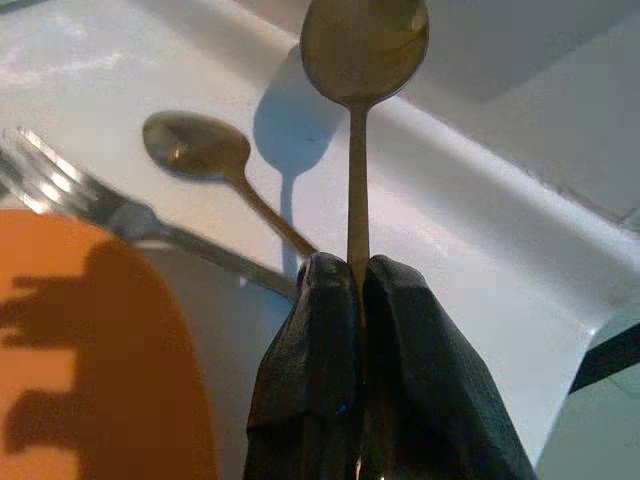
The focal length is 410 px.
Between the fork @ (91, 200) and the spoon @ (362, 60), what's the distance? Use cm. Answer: 12.7 centimetres
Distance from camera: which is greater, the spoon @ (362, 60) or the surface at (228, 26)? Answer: The surface at (228, 26)
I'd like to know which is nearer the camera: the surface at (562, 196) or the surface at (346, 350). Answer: The surface at (346, 350)
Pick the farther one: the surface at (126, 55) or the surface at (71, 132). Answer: The surface at (126, 55)
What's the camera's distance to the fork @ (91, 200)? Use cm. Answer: 17.5 centimetres
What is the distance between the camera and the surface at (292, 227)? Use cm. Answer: 18.2 centimetres
